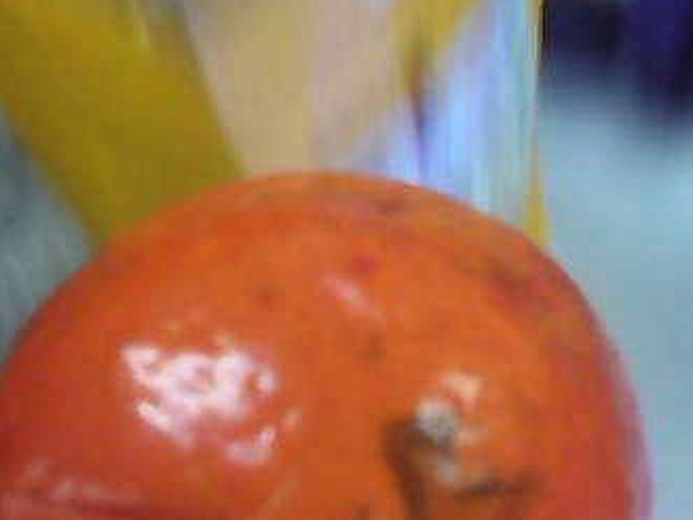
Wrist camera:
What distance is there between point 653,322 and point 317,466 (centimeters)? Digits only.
35.2

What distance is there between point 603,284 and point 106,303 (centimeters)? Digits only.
35.6

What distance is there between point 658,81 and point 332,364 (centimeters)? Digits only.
42.2

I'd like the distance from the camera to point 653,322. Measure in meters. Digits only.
0.398

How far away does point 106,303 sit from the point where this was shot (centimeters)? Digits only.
8.2

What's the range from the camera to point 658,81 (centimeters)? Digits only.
45.6

